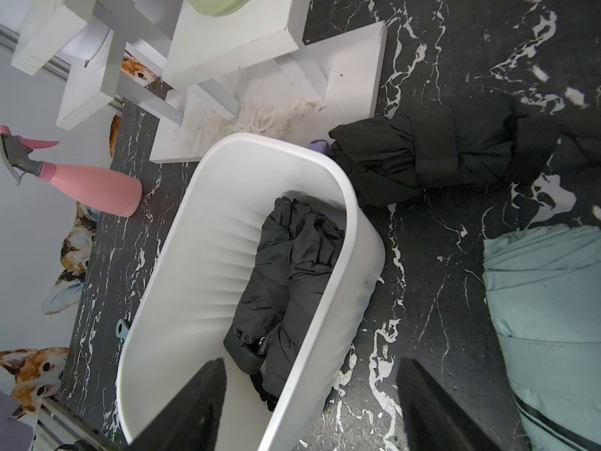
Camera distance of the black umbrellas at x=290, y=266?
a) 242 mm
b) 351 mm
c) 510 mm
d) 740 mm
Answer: a
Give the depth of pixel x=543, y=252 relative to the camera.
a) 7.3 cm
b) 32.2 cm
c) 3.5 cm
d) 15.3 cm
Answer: d
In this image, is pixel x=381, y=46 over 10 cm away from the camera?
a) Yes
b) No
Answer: a
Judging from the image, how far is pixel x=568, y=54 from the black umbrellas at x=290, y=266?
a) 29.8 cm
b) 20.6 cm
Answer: a
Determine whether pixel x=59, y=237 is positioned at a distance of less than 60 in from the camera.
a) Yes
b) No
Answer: a
